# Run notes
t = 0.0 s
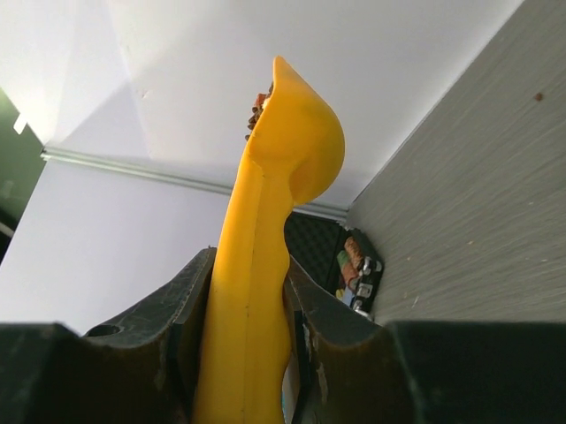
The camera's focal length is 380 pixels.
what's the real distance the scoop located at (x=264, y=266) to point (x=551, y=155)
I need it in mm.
approximately 402 mm
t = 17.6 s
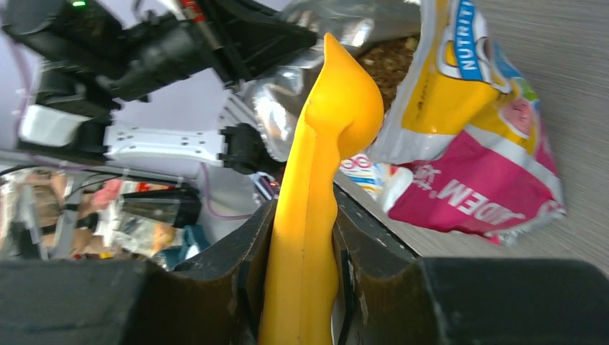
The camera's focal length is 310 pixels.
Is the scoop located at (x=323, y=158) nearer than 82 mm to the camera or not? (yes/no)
no
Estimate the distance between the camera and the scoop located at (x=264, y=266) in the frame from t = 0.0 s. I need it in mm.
approximately 111 mm
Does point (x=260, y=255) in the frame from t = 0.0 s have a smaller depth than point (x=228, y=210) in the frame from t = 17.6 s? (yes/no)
yes
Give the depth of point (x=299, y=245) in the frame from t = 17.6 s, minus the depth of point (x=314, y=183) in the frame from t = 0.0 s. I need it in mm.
-67 mm
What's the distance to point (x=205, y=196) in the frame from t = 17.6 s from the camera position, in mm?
approximately 895 mm
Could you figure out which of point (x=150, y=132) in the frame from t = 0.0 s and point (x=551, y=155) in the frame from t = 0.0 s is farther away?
point (x=150, y=132) in the frame from t = 0.0 s
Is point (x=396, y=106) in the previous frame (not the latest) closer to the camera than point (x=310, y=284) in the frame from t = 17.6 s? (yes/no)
no
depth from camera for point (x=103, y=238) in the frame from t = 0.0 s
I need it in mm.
approximately 1040 mm
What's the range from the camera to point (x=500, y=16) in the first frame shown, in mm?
approximately 530 mm
